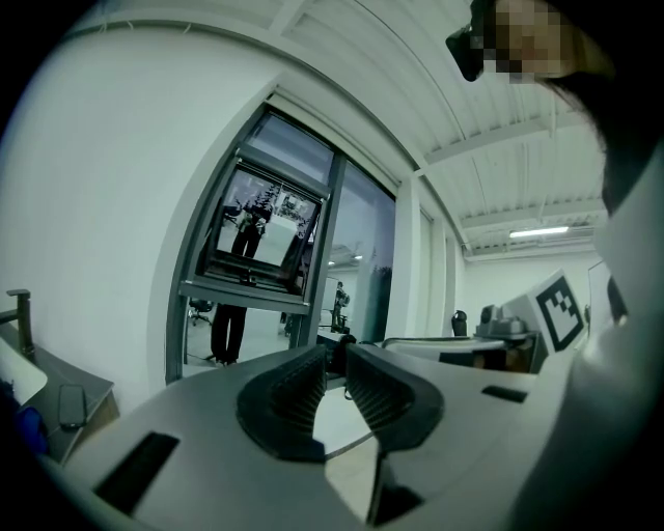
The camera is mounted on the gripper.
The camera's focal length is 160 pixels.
Checking the surface at (x=310, y=170) against the surface at (x=404, y=175), the one with less depth is the surface at (x=310, y=170).
Of the surface at (x=214, y=183) and the surface at (x=312, y=135), the shallower in depth is the surface at (x=214, y=183).
The surface at (x=376, y=159) lies at roughly 1.39 m from the camera.
